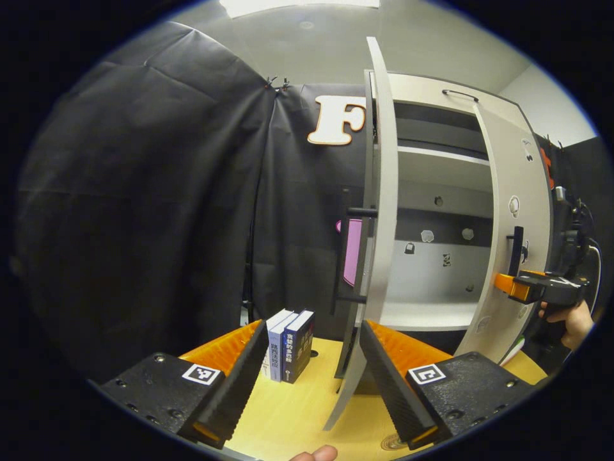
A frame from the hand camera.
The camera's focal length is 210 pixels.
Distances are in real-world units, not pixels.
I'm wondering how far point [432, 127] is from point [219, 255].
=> 86.0cm.
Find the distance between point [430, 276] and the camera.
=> 59.4cm.
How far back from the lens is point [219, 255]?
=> 66.2cm.
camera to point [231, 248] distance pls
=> 69.4cm.
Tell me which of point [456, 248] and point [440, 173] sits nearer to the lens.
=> Point [440, 173].
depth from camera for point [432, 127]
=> 47.6cm.
